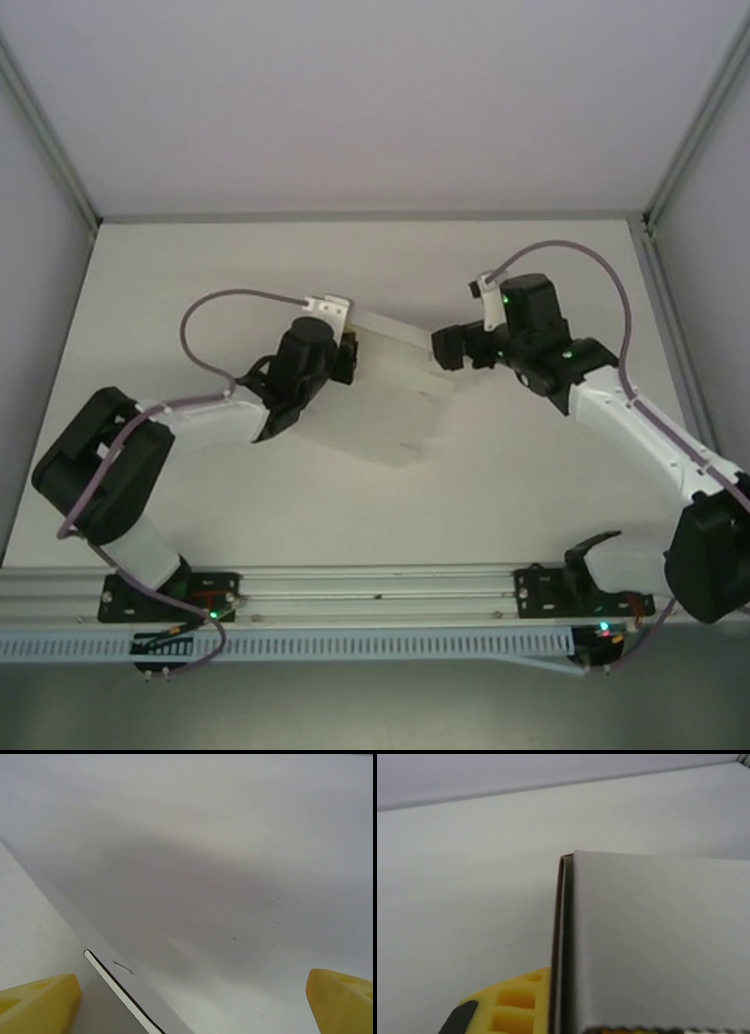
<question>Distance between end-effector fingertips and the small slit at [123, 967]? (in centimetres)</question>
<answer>Around 20.1 centimeters to the small slit at [123, 967].</answer>
